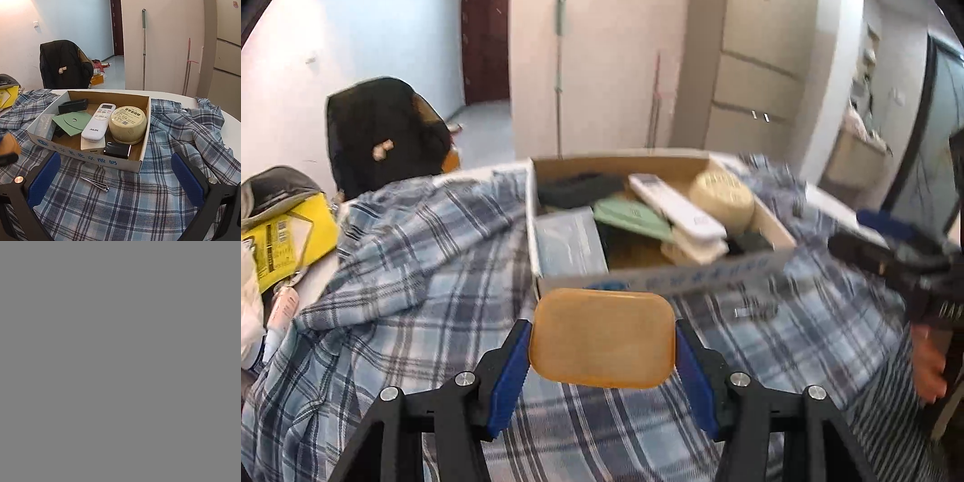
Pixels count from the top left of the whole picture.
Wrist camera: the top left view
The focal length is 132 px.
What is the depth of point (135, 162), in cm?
17.9
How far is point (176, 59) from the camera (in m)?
1.28
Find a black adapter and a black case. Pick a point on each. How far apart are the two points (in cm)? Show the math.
Black adapter: at (117, 150), depth: about 20.3 cm
Black case: at (73, 105), depth: about 30.0 cm
Gap across the image: about 12.8 cm
Depth gap = 30.0 - 20.3 = 9.7 cm
Total distance = sqrt(gap across the image^2 + depth gap^2) = sqrt(12.8^2 + 9.7^2) = 16.1 cm
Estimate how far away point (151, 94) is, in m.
0.41
